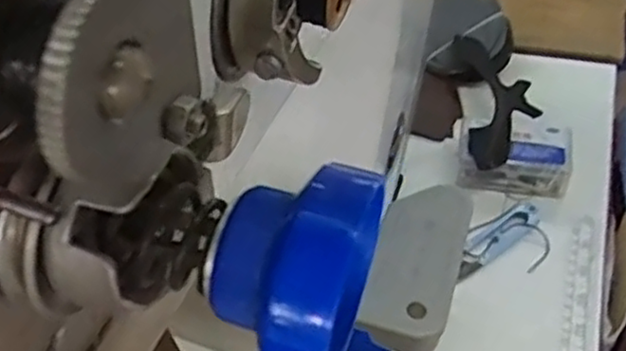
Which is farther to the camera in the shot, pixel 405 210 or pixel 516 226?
pixel 516 226

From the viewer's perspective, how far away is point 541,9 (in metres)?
0.730

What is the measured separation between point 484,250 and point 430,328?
170mm

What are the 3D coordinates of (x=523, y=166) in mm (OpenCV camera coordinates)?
(163, -7, 575)

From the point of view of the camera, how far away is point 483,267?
1.734 feet

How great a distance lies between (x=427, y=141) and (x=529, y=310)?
179 millimetres

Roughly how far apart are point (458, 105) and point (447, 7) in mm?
97

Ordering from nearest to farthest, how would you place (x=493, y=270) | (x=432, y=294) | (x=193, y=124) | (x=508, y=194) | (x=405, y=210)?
1. (x=193, y=124)
2. (x=432, y=294)
3. (x=405, y=210)
4. (x=493, y=270)
5. (x=508, y=194)

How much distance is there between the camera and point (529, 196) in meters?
0.578

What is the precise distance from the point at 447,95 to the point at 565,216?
167 millimetres

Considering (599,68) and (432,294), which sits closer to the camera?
(432,294)

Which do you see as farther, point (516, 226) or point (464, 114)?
point (464, 114)

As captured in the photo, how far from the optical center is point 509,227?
21.73 inches

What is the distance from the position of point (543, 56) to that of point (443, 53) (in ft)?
0.330

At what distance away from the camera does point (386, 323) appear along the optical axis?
1.264 feet

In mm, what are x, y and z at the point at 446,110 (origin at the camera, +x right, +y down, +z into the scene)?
(119, -58, 659)

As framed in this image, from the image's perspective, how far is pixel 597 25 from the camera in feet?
2.565

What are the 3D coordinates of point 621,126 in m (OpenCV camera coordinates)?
(0.389, -0.062, 0.937)

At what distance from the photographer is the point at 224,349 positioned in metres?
0.464

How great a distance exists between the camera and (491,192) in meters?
0.589

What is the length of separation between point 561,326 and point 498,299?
0.043m

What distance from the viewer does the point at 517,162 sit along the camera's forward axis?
0.576 meters

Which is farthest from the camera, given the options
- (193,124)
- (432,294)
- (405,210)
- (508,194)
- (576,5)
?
(576,5)
